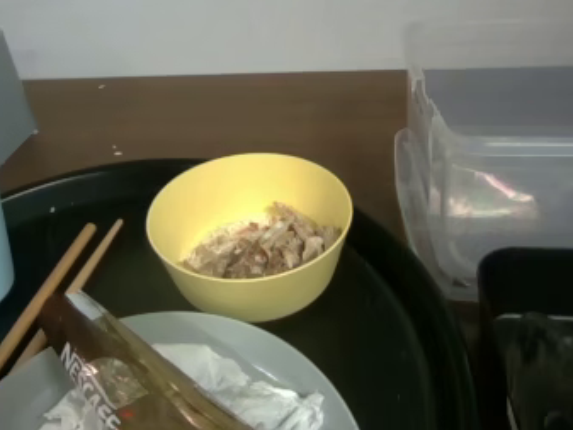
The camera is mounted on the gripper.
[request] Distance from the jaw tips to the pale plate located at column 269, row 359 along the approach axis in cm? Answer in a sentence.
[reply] To be level with the pale plate, the gripper must still advance 12.9 centimetres.
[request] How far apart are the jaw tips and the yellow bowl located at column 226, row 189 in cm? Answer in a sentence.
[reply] The straight-line distance between the gripper tips and the yellow bowl is 28.3 centimetres.
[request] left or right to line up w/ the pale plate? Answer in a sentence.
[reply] To line up with the pale plate, the gripper must shift right.
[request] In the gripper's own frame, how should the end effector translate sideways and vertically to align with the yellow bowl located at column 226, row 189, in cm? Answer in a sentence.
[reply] The sideways and vertical offset from the gripper's axis to the yellow bowl located at column 226, row 189 is 1.3 centimetres to the left and 11.9 centimetres down.
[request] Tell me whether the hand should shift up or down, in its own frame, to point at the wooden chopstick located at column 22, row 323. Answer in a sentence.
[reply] For pointing at the wooden chopstick located at column 22, row 323, the required vertical shift in gripper coordinates is down.
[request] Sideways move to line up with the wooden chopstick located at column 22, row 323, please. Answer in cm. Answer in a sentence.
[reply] The left-right offset of the wooden chopstick located at column 22, row 323 with respect to the end effector is 12.9 centimetres to the left.
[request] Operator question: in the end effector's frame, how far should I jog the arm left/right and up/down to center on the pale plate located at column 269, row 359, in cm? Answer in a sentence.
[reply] The sideways and vertical offset from the gripper's axis to the pale plate located at column 269, row 359 is 1.2 centimetres to the right and 14.1 centimetres down.
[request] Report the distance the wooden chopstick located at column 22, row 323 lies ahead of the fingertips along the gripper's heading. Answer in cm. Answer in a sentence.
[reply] The approach depth from the fingertips to the wooden chopstick located at column 22, row 323 is about 17.2 centimetres.
